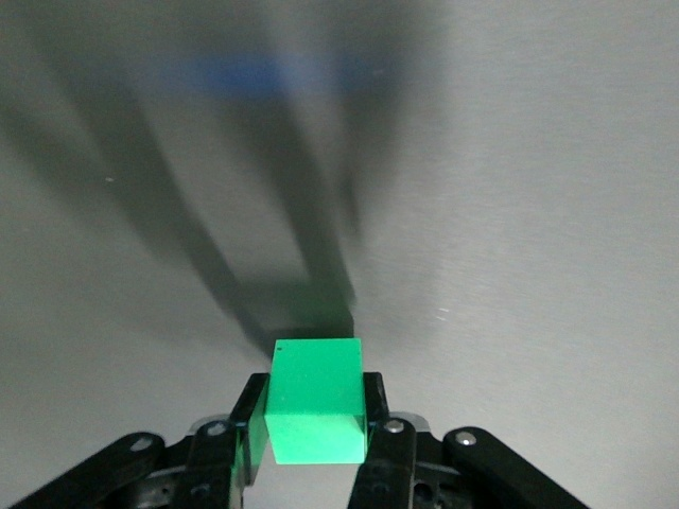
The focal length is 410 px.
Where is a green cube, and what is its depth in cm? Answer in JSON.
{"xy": [315, 399], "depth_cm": 14.4}
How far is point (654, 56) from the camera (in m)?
0.106
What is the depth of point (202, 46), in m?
0.105
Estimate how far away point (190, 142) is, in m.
0.120
